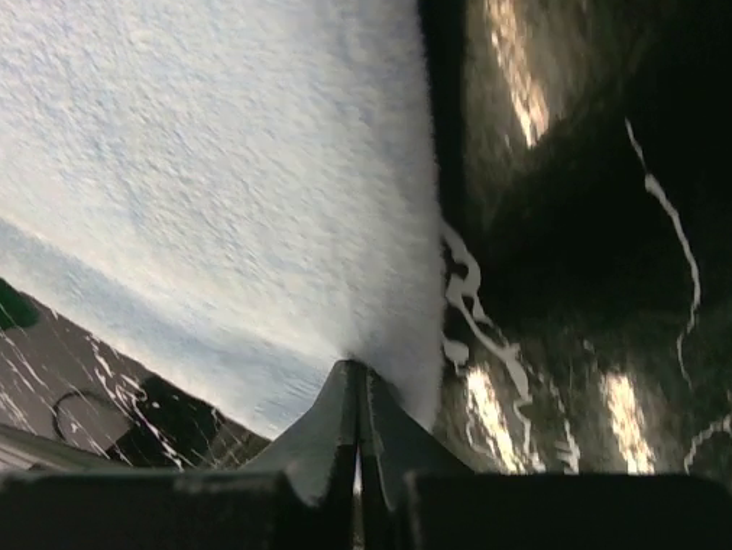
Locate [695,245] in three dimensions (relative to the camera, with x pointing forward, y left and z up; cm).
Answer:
(9.4, -5.5, 0.5)

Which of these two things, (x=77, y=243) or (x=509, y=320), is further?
(x=77, y=243)

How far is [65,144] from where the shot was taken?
16.0 centimetres

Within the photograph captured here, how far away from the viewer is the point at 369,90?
4.05 inches

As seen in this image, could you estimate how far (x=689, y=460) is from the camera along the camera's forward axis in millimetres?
118

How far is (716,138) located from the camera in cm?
8.4

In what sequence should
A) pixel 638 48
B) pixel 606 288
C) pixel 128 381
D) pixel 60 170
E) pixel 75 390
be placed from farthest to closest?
pixel 75 390 → pixel 128 381 → pixel 60 170 → pixel 606 288 → pixel 638 48

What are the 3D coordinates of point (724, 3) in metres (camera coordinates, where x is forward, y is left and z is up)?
(0.076, -0.047, 0.036)

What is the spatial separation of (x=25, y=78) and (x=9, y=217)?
72 mm

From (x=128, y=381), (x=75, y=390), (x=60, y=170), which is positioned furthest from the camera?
(x=75, y=390)

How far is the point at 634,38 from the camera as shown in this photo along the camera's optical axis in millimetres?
84

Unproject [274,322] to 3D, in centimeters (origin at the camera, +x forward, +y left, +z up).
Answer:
(15.0, 2.4, -1.3)

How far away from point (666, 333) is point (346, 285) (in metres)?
0.066

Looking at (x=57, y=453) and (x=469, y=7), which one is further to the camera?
(x=57, y=453)

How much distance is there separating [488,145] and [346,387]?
0.190 feet

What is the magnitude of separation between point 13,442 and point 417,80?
24.06 inches

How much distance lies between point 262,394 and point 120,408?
0.582 feet

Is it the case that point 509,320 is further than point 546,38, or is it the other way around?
point 509,320

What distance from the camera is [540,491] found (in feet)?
0.109

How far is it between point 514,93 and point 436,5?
0.065ft

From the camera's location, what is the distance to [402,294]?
0.408 feet

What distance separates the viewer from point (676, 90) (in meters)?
0.084

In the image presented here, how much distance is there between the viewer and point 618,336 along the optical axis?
111 mm
